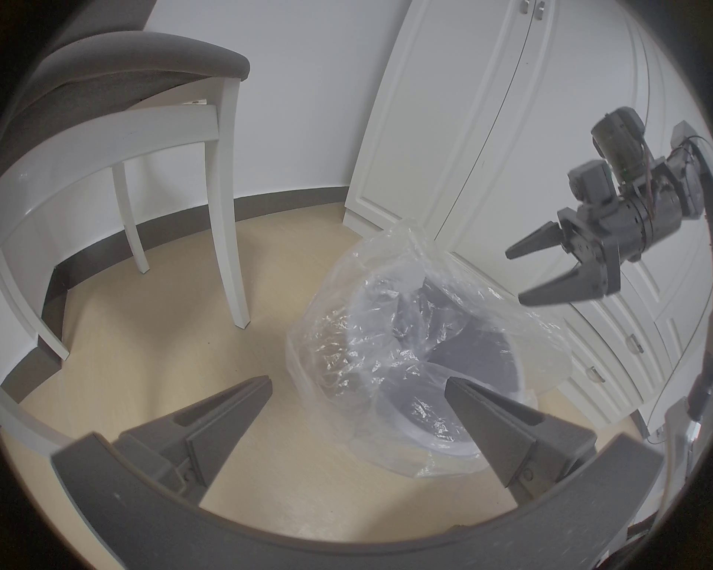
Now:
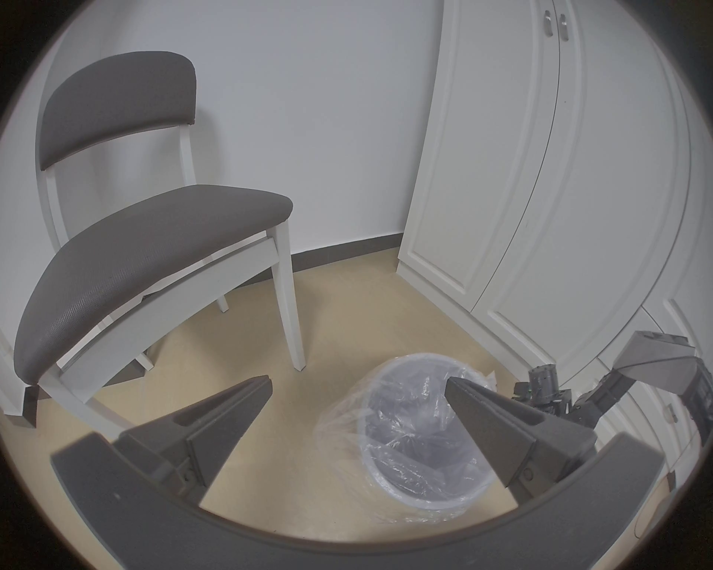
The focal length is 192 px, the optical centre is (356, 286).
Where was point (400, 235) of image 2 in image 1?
[346, 187]
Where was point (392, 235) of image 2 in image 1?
[337, 188]
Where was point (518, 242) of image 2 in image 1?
[475, 180]
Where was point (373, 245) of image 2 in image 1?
[316, 197]
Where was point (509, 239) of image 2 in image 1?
[465, 178]
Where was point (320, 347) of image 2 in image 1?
[265, 299]
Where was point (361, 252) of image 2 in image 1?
[304, 203]
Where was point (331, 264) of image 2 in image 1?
[270, 215]
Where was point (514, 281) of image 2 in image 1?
[470, 218]
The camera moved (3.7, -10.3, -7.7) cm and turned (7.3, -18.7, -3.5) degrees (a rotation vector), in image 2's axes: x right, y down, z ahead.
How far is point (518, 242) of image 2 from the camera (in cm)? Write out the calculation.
In image 1: (475, 180)
Lens distortion: too large to triangulate
Estimated depth ≈ 42.5 cm
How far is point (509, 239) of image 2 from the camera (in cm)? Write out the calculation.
In image 1: (465, 178)
Lens distortion: too large to triangulate
Estimated depth ≈ 44.7 cm
